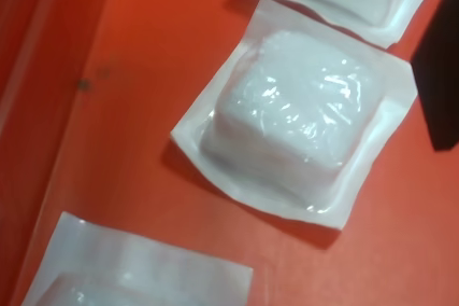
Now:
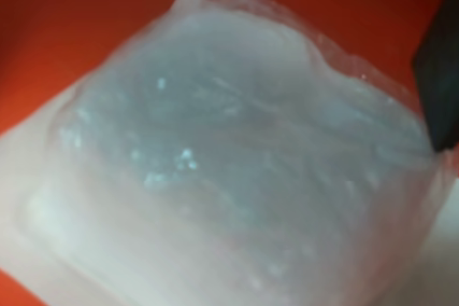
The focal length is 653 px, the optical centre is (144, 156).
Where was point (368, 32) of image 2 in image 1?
out of view
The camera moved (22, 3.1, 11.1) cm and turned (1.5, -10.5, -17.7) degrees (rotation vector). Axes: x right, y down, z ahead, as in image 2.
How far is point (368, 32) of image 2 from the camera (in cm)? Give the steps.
Same point in image 1: out of view, so can't triangulate
Depth ≈ 14.2 cm
